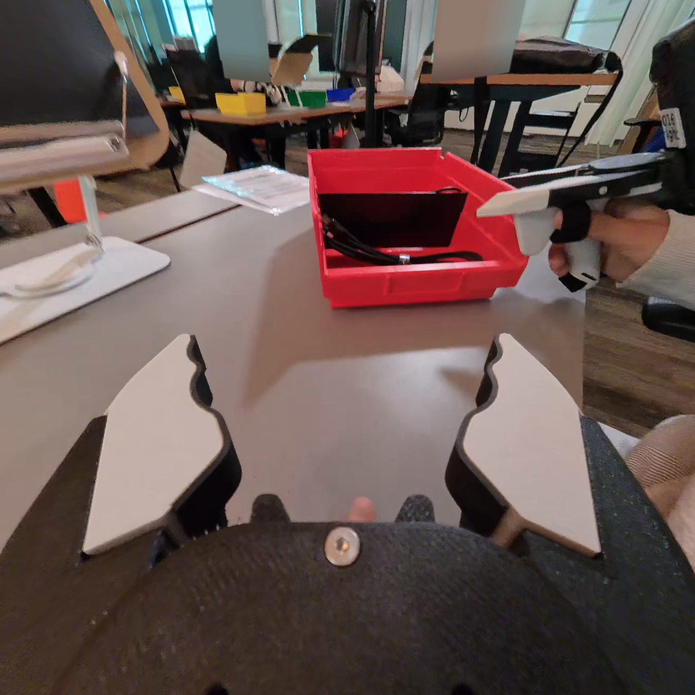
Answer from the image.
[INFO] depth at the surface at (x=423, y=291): 302 millimeters
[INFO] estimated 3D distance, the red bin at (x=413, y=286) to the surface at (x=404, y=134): 3571 millimeters
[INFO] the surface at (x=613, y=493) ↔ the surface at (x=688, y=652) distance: 24 millimeters
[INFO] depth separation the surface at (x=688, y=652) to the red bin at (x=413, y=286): 252 millimeters
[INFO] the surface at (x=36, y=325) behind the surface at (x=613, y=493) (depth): 234 millimeters
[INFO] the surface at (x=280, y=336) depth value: 290 millimeters
